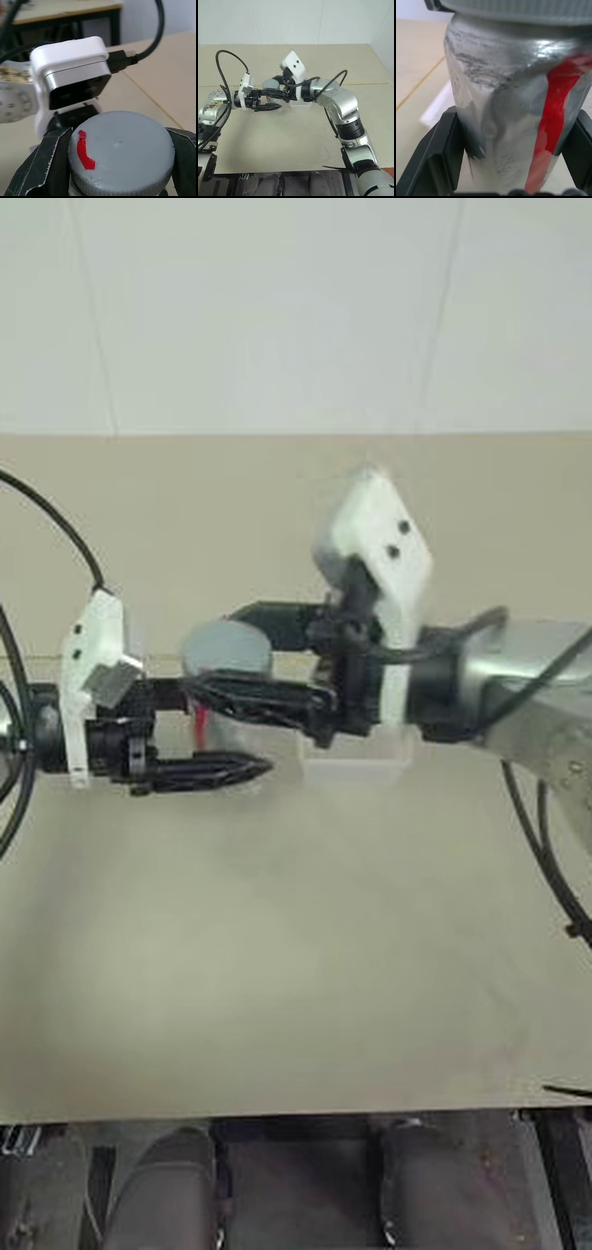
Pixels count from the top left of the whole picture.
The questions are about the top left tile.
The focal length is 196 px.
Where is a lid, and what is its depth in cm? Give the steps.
Location: (120, 153)
Endpoints: (69, 158), (174, 158)
Size in the image = 174 − 69 = 105 px
Physical size ≈ 4.4 cm
Distance = focal length × physical size / size in the image = 196 × 4.4 / 105 = 8.2 cm
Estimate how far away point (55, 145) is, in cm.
7.3
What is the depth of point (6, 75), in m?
0.202
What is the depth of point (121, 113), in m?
0.102
